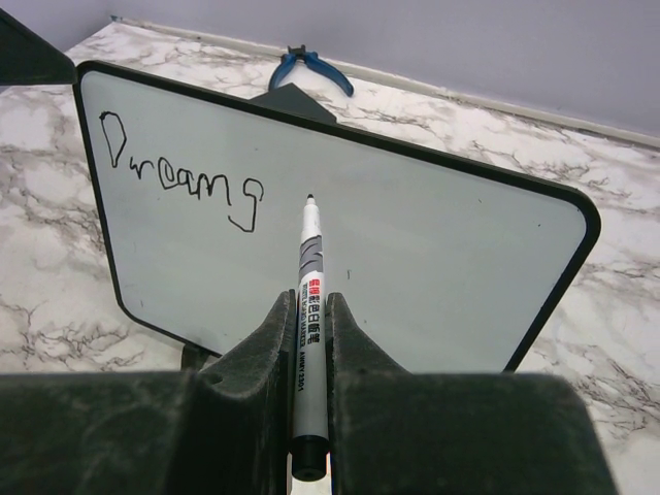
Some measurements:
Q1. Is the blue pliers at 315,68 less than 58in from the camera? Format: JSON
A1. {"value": true}

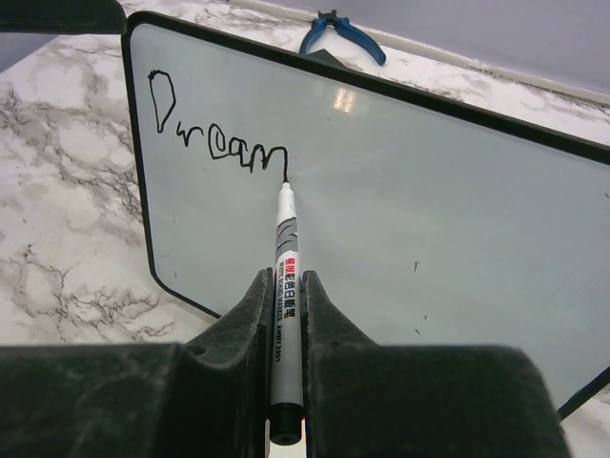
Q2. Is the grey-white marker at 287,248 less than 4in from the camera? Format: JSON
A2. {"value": false}

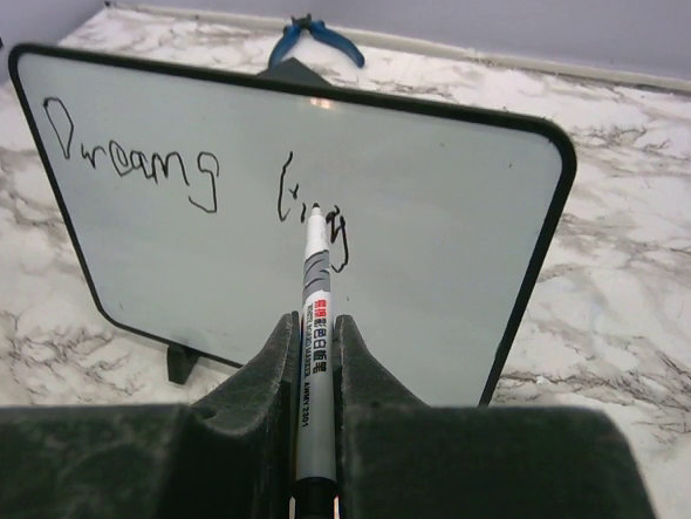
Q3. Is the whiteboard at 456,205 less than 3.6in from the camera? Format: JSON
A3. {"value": false}

